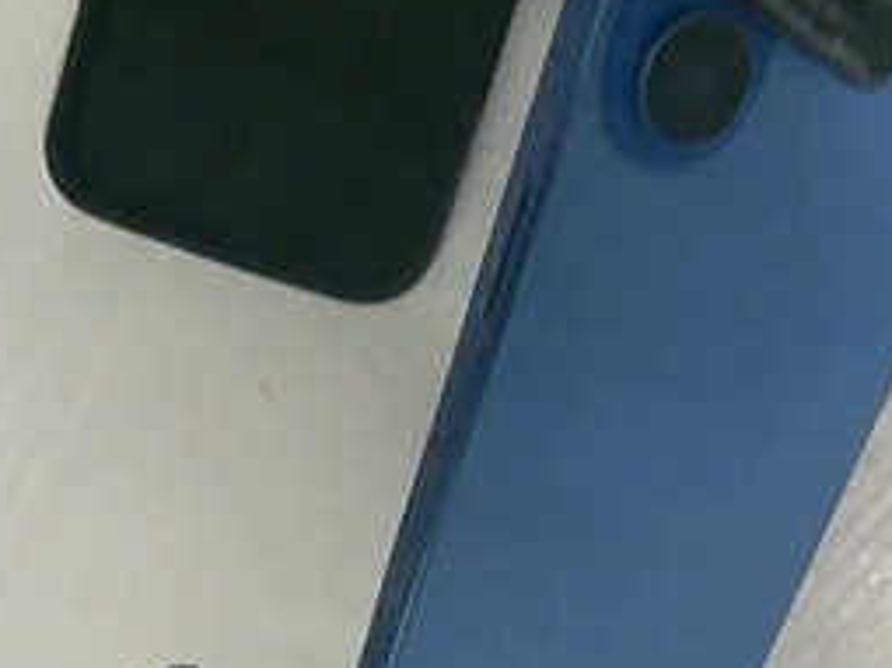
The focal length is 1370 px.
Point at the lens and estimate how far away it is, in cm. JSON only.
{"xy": [697, 85], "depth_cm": 15.5}
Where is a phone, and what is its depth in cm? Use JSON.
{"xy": [690, 428], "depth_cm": 17.9}
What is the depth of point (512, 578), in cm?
17.5
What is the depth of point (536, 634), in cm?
18.2
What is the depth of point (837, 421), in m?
0.19
